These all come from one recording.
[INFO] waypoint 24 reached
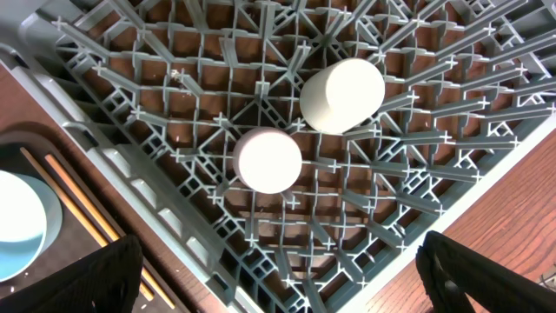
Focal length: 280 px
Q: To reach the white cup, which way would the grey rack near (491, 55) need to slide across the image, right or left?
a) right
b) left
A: b
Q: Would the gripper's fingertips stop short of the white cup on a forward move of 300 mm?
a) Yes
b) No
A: b
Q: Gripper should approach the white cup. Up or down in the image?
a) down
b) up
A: b
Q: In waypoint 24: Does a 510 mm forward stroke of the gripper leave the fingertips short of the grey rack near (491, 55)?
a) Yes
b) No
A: b
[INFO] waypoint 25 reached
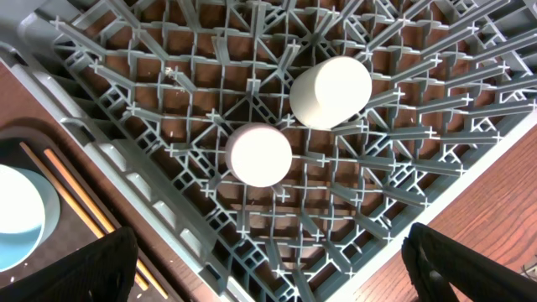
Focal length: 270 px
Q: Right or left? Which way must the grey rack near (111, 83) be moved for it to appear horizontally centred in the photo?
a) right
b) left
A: a
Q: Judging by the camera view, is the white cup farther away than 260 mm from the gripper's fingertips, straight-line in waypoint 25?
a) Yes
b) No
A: b
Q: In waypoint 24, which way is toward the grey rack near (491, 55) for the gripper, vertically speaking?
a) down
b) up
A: b
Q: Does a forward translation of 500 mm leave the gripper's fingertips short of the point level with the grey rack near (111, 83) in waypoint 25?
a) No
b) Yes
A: a
